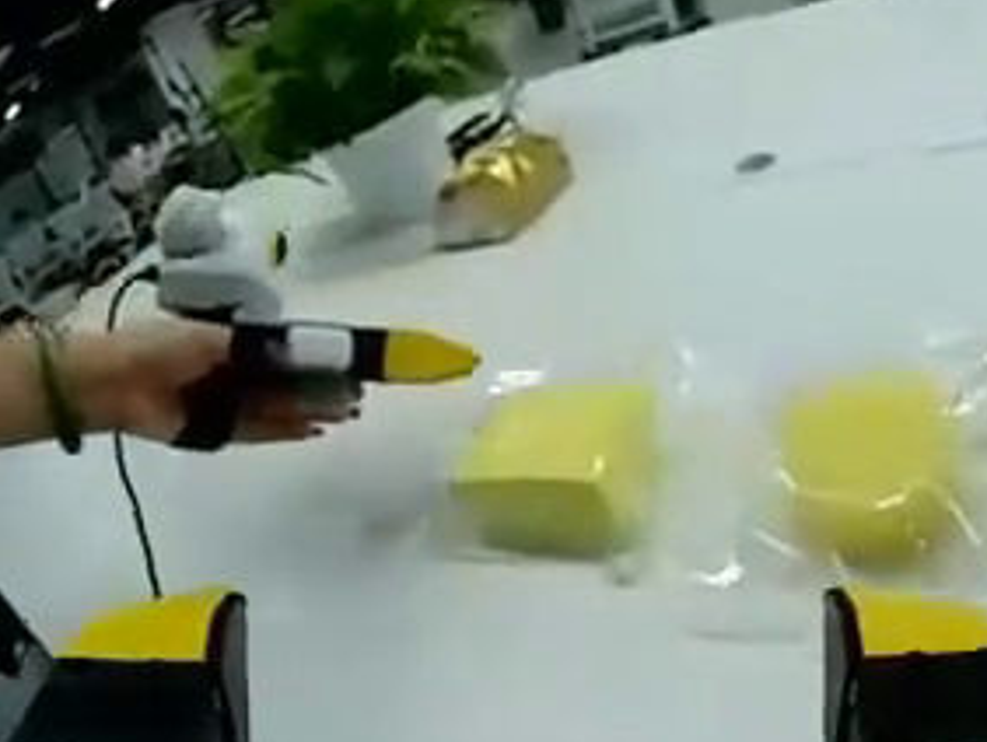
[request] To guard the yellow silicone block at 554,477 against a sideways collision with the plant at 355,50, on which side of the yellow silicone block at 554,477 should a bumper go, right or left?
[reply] left
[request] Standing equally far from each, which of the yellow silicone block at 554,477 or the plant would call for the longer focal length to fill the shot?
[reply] the yellow silicone block
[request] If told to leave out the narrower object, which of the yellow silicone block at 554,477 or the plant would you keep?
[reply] the plant
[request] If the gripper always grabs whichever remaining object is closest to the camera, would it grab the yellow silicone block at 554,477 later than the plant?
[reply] no
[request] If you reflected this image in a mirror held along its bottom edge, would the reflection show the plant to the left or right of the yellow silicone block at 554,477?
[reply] left
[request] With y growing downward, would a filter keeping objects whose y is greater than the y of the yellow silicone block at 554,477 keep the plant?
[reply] no
